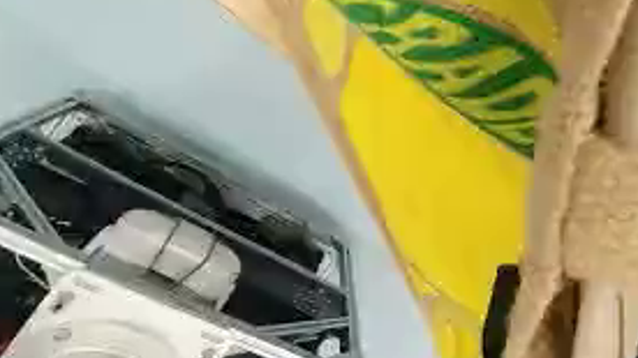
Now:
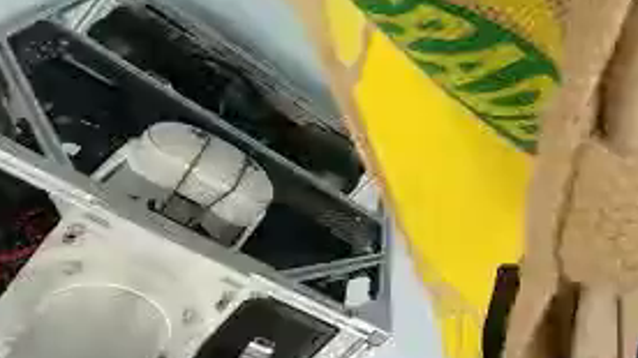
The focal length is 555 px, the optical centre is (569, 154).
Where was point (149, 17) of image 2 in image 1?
[110, 133]
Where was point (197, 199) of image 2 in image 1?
[171, 274]
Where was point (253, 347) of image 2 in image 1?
out of view
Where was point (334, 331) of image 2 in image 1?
out of view
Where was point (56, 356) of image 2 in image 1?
out of view
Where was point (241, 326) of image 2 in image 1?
out of view
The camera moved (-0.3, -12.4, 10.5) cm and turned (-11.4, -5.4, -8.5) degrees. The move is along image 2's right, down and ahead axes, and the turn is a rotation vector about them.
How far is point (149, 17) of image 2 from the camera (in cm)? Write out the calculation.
Match in image 1: (110, 133)
Lens distortion: small
With the camera's turn undone = (110, 133) rotated by (11.4, 5.4, 8.5) degrees = (192, -37)
Parallax in y = -37 − 17 = -54 px
Pixels from centre = -37 − 154 = -191 px
Depth = (focal length × move down − pixels from centre × move ahead) / parallax = (555 × (-12.4) − (-191) × 10.5) / (-54) = (-6882 − (-2005.5)) / (-54) = -4876.5 / (-54) = 90.3 cm
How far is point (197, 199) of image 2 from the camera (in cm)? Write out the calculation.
Match in image 1: (171, 274)
Lens distortion: small
With the camera's turn undone = (171, 274) rotated by (11.4, 5.4, 8.5) degrees = (245, 107)
Parallax in y = 107 − 199 = -92 px
Pixels from centre = 107 − 154 = -47 px
Depth = (focal length × move down − pixels from centre × move ahead) / parallax = (555 × (-12.4) − (-47) × 10.5) / (-92) = (-6882 − (-493.5)) / (-92) = -6388.5 / (-92) = 69.4 cm
